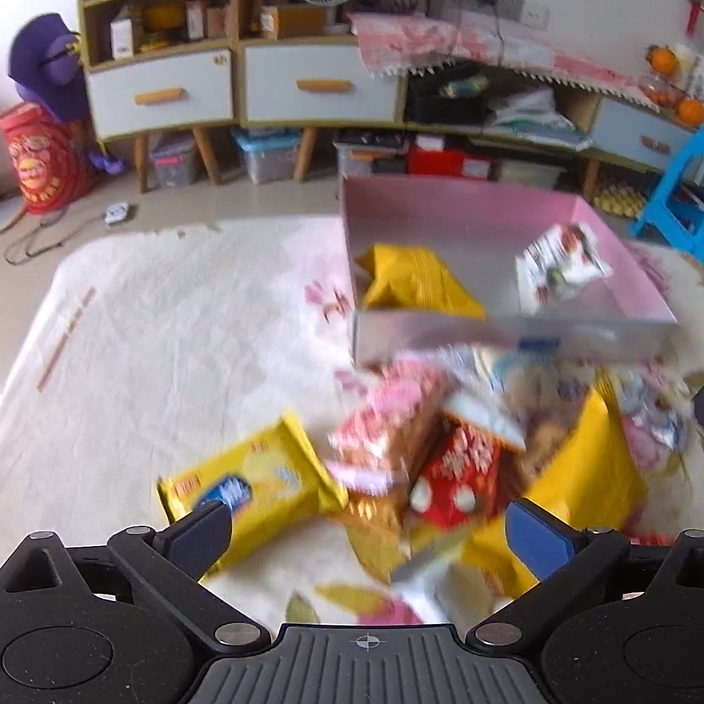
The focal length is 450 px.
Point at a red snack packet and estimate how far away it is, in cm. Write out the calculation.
Position in the image: (453, 488)
Opposite edges: (438, 526), (491, 436)
Apparent span = √((491 − 438)² + (526 − 436)²) = 104 px
Actual span ≈ 5.5 cm
Distance from the camera = focal length × actual span / apparent span = 450 × 5.5 / 104 = 23.8 cm
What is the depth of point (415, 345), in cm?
28.0
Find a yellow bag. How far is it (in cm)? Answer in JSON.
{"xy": [411, 278], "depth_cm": 26.3}
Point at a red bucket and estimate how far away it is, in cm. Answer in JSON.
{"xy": [46, 152], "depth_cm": 85.7}
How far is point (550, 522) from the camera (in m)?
0.11
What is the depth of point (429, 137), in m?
1.02
